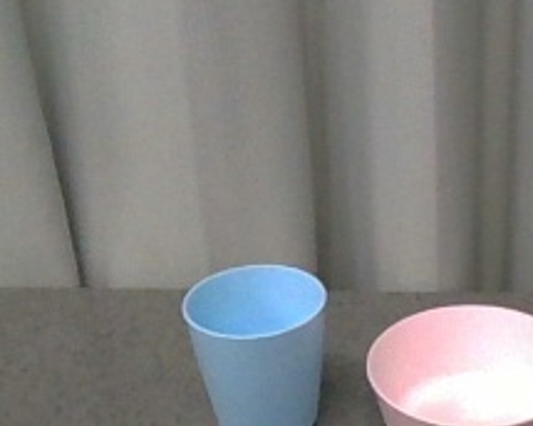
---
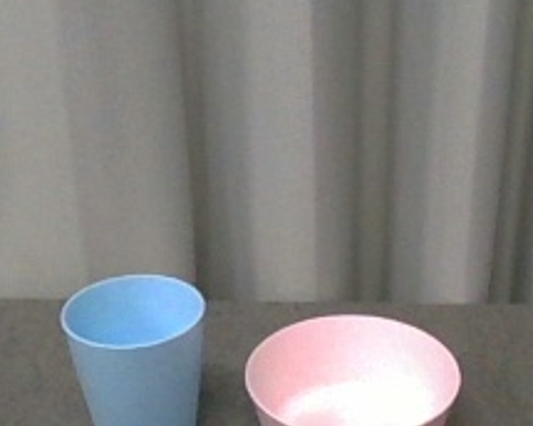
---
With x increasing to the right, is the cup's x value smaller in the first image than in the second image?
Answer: no
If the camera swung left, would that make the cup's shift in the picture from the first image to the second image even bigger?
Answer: no
